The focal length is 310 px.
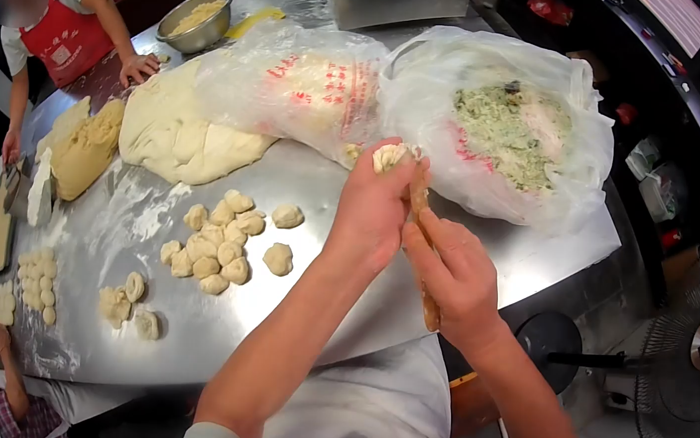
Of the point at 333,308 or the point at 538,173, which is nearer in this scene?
the point at 333,308

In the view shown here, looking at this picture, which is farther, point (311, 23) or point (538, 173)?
point (311, 23)

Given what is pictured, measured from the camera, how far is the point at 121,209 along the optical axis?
556 millimetres

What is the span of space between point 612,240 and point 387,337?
50.0 cm

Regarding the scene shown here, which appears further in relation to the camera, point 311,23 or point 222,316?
point 311,23

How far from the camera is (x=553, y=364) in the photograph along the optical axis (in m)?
1.073

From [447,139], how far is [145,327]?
0.596m

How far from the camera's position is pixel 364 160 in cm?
32.1

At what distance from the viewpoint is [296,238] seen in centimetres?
51.1

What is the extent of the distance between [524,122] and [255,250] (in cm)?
50.1

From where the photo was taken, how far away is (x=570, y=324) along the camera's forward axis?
1192mm

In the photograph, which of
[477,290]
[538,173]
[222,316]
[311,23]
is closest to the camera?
[477,290]

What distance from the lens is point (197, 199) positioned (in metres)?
0.549

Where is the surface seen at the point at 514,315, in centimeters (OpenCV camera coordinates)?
(75.8, 45.0, 121.9)

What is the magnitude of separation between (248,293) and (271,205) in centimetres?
16.0

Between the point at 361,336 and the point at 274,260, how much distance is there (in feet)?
0.599

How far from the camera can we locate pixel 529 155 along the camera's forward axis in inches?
16.35

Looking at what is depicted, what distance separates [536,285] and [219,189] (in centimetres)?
60.9

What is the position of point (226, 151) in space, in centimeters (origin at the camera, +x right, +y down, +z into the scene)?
(-23.2, -12.5, 53.4)

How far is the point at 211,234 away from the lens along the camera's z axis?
1.600 ft

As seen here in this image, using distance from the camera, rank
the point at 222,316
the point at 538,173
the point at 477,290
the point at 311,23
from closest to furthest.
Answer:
the point at 477,290
the point at 538,173
the point at 222,316
the point at 311,23

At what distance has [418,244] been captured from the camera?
0.921 feet

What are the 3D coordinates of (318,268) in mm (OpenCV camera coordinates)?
(-28, 44, 267)
